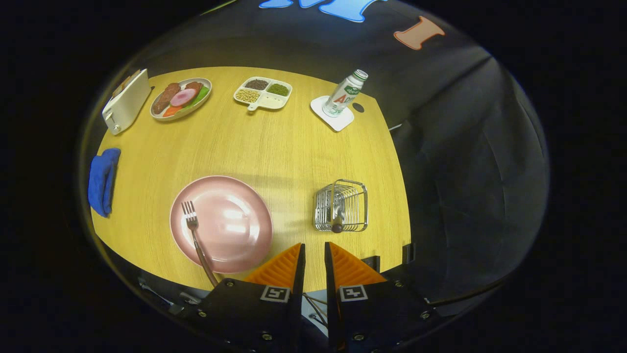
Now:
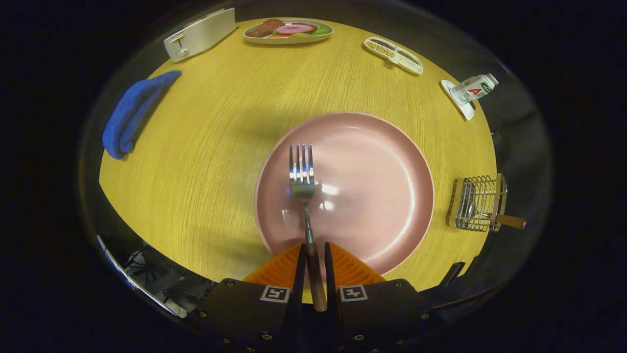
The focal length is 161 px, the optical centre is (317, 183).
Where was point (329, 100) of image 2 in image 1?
[199, 167]
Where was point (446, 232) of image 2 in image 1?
[319, 235]
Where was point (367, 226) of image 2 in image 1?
[231, 240]
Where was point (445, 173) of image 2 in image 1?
[299, 191]
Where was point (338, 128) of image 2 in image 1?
[199, 187]
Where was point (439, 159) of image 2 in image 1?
[290, 182]
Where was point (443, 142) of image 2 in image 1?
[296, 166]
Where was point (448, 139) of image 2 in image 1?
[305, 160]
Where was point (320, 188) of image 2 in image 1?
[200, 222]
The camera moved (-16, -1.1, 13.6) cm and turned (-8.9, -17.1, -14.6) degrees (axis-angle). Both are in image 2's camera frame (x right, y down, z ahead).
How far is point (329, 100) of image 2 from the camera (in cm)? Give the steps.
In image 1: (199, 167)
Lens distortion: too large to triangulate
Estimated depth: about 19.5 cm
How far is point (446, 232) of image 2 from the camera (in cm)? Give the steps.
In image 1: (319, 235)
Lens distortion: too large to triangulate
Estimated depth: about 21.8 cm
